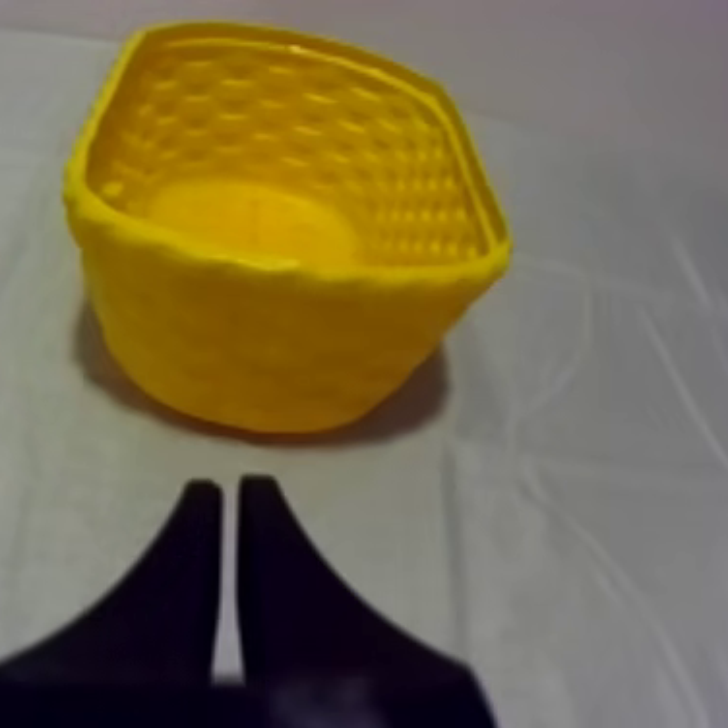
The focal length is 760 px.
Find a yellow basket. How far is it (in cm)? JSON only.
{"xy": [289, 231], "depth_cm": 44.4}
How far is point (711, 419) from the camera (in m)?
0.403
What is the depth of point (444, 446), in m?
0.354
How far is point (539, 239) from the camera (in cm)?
49.9
